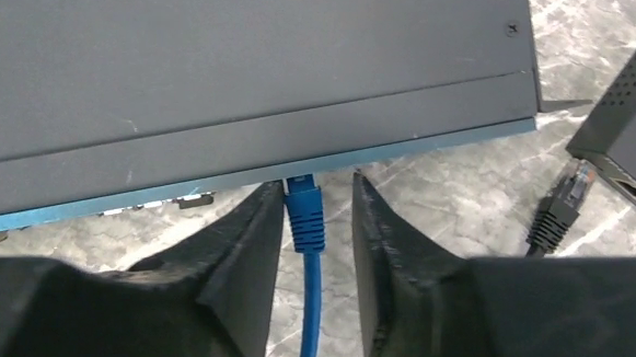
Please report the left/right offset of the small black box located at (635, 135) from the gripper. Give it in mm. Answer in JSON. Use signs: + is right. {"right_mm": 126}
hey which is nearer the gripper tips, the black plug located at (558, 206) or the switch located at (246, 3)? Answer in JSON. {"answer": "switch"}
By how much should the gripper move forward to bring its tips level with the small black box located at (635, 135), in mm? Answer in JSON. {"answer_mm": 27}
How far must I translate sideways so my jaws align with the blue plug located at (304, 214), in mm? Answer in JSON. Count right as positive. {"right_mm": -3}
